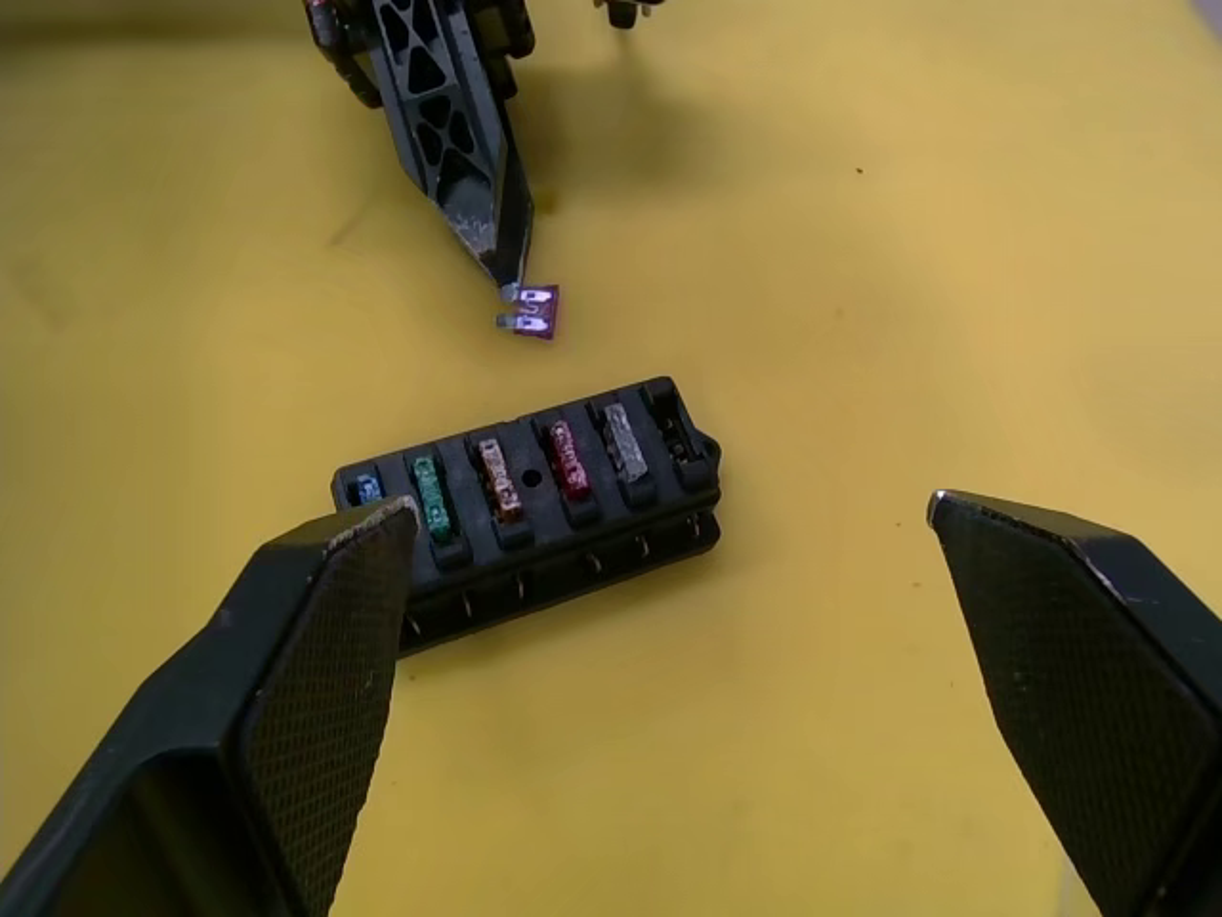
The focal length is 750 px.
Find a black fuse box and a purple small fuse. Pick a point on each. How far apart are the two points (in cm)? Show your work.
Black fuse box: at (596, 491), depth ≈ 19.0 cm
Purple small fuse: at (537, 304), depth ≈ 22.7 cm
Difference across the image ≈ 5.8 cm
Depth difference = 22.7 − 19.0 = 3.7 cm
Total distance = √(difference across the image² + depth difference²) = √(5.8² + 3.7²) = 6.9 cm
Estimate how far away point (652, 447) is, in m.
0.20
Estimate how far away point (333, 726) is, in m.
0.07
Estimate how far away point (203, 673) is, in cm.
6.1
